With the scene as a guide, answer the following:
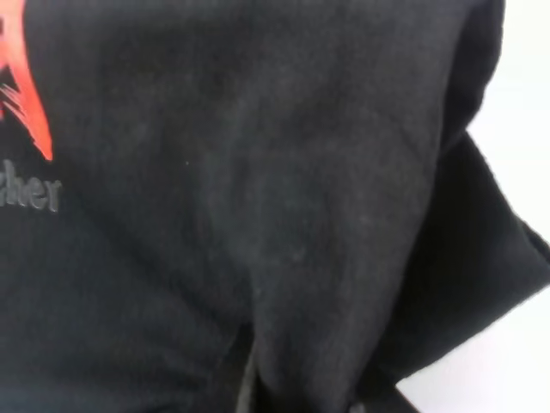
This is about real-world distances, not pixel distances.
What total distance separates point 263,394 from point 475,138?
0.13 metres

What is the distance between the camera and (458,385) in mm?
170

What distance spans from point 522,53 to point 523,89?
1.4 centimetres

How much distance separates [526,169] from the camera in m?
0.18

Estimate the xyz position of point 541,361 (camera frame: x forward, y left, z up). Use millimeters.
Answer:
(169, -87, -49)

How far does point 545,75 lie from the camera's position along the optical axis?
0.598 feet

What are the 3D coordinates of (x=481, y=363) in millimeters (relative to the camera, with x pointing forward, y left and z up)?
(170, -68, -50)

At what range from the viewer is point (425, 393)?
0.17 metres

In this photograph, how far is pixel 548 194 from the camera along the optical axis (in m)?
0.18

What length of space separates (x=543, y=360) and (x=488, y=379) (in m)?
0.02

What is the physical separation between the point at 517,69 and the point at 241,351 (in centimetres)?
14.7

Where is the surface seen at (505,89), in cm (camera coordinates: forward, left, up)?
(18.2, -8.1, 4.2)

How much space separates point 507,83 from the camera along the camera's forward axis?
18.3 cm

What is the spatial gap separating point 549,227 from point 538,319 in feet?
0.10

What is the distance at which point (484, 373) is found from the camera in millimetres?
170

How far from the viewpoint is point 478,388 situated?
0.556 ft

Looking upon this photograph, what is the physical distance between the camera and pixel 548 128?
0.18m
